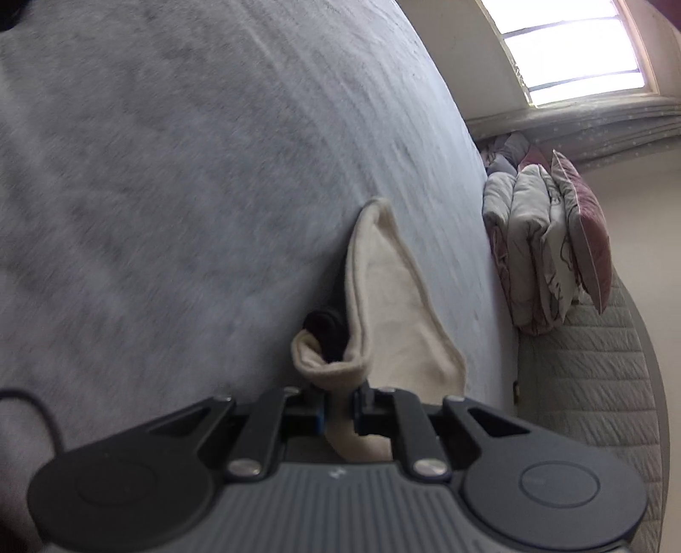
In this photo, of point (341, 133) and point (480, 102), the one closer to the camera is point (341, 133).
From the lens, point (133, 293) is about 119 millimeters away.
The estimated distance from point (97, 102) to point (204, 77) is 84 millimeters.
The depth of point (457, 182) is 731 millimeters.
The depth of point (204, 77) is 162 millimeters.
